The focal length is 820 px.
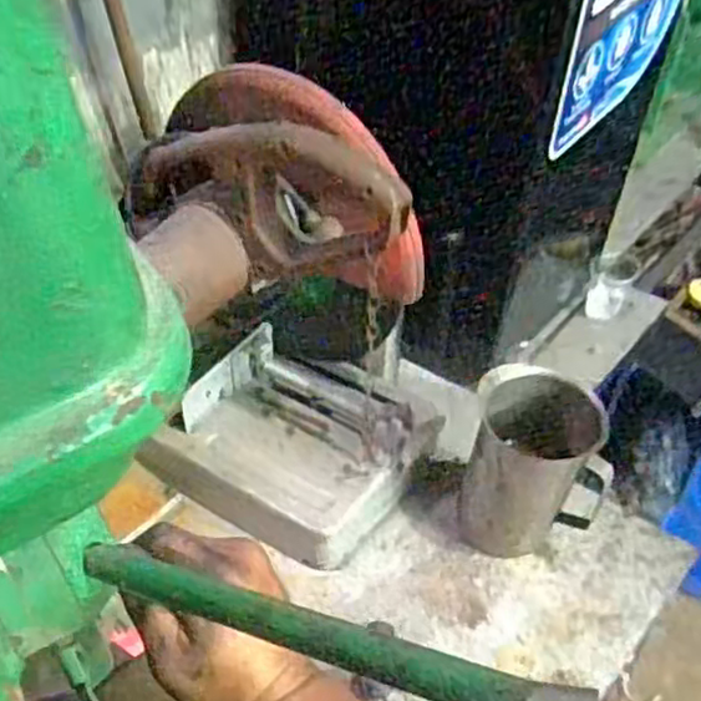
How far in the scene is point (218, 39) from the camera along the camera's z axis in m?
1.17

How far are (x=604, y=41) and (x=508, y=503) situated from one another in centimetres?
48.1

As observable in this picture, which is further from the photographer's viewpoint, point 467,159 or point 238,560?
point 467,159

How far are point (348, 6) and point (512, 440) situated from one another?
538 millimetres

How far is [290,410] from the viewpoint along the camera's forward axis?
1.09 m

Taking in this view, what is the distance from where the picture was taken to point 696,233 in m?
1.69

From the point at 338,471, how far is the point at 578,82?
1.588 feet

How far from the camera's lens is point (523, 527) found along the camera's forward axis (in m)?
0.96

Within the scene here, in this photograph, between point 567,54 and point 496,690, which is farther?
point 567,54

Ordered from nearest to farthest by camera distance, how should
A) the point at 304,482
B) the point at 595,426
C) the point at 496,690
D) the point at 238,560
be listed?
the point at 496,690 → the point at 238,560 → the point at 595,426 → the point at 304,482

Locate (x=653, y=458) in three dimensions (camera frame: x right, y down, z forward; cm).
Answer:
(65.4, 25.5, 190.9)

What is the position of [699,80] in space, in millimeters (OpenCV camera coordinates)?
(579, -434, 1637)

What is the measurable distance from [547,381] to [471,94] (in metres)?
0.35

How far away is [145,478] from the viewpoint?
105.7 centimetres

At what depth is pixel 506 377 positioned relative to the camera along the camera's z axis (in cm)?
93.2

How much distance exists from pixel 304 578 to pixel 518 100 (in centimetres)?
59.4

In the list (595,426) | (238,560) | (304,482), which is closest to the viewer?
(238,560)

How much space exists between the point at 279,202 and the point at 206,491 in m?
0.37

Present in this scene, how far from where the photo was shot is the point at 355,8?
106.6 centimetres

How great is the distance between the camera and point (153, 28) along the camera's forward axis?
1087mm

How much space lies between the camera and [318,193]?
93.4 centimetres

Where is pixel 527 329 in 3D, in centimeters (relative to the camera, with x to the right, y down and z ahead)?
(26.9, -1.9, 137.9)

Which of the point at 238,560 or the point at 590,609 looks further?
the point at 590,609
